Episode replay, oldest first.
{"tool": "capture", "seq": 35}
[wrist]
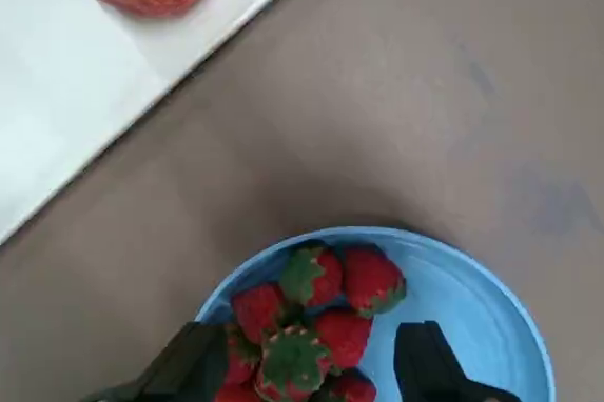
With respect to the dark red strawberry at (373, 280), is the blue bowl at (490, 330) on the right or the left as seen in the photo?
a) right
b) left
a)
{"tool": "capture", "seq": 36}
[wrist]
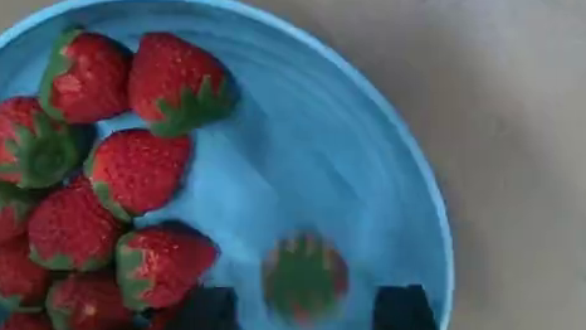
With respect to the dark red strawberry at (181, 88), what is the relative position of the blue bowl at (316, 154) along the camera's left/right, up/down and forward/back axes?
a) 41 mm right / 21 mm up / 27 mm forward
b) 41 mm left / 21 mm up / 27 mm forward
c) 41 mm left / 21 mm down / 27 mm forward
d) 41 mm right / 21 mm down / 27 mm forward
d)
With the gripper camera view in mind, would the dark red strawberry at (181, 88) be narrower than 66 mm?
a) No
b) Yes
b)
